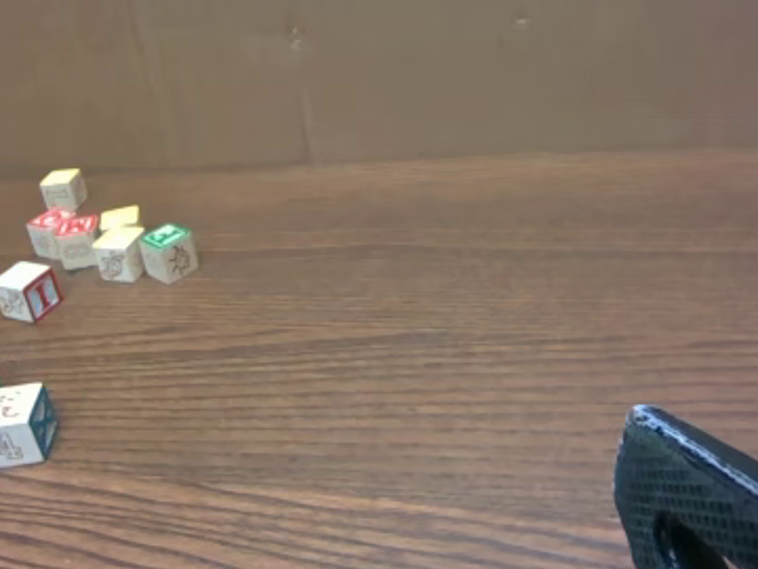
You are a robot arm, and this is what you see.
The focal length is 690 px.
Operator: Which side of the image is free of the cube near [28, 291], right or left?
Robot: right
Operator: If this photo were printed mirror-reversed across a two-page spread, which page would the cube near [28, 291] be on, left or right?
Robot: right
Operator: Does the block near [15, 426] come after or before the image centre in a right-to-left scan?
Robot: after
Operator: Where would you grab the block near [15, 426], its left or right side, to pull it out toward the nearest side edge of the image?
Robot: left
